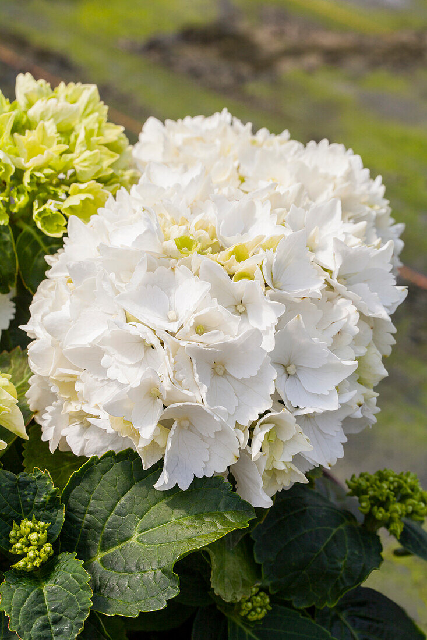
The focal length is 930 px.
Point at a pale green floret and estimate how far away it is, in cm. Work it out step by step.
Pixel: (30, 544)
Edges: (30, 571), (32, 516)
Size in the image = √((32 − 30)² + (571 − 516)²) = 55 px
Actual size ≈ 2.4 cm
Distance = focal length × actual size / size in the image = 930 × 2.4 / 55 = 40.6 cm
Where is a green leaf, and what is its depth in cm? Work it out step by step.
Pixel: (141, 528)
Edges: (63, 547), (246, 503)
Size in the image = √((246 − 63)² + (547 − 503)²) = 188 px
Actual size ≈ 8.4 cm
Distance = focal length × actual size / size in the image = 930 × 8.4 / 188 = 41.6 cm
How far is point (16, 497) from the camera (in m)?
0.420
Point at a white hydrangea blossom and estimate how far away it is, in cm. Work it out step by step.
Pixel: (221, 309)
Edges: (73, 450), (368, 171)
Size in the image = √((368 − 73)² + (450 − 171)²) = 406 px
Actual size ≈ 18.3 cm
Distance = focal length × actual size / size in the image = 930 × 18.3 / 406 = 41.9 cm
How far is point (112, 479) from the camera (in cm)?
42.3
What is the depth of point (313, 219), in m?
0.458
